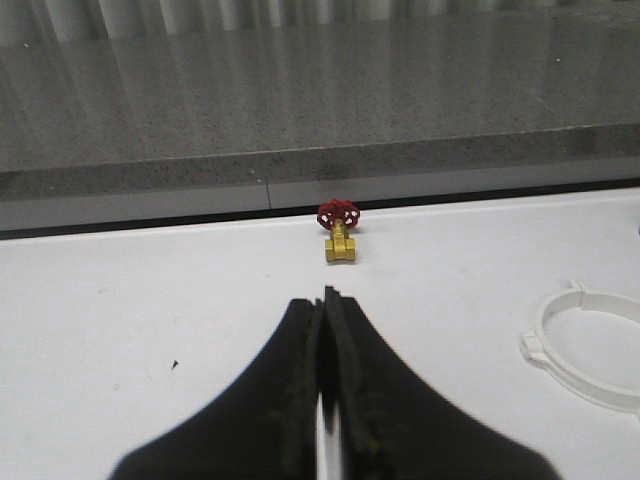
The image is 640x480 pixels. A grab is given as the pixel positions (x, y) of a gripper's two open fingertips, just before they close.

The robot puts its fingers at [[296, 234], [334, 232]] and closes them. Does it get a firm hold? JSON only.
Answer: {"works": false, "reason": "finger_hits_object"}

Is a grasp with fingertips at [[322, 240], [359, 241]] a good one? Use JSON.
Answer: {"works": true}

